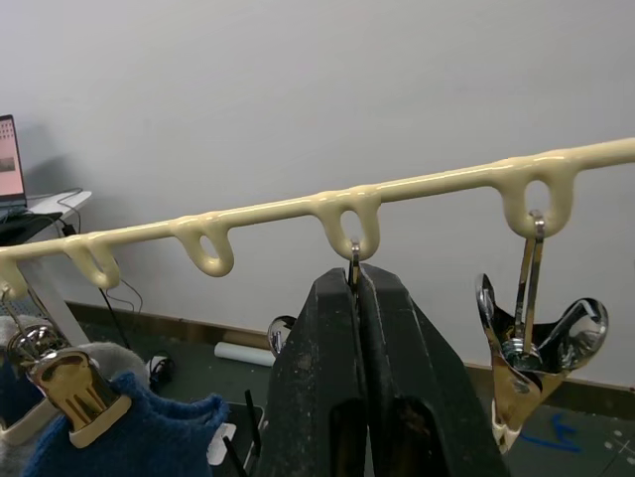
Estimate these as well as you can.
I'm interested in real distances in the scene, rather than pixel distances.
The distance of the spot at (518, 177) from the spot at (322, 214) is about 4.9 centimeters.
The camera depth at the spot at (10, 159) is 96.0 centimeters.
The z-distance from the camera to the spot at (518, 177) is 9.2 centimeters.
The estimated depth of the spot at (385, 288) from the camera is 8.3 centimeters.
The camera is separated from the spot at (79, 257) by 12.6 centimeters.
